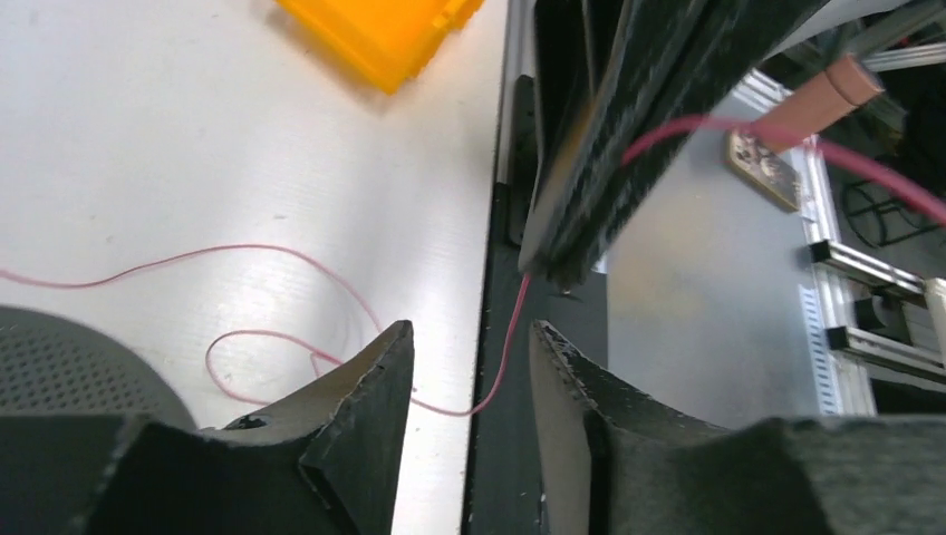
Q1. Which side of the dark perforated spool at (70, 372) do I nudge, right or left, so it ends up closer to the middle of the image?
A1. Left.

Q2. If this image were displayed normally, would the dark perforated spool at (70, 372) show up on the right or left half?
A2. Left.

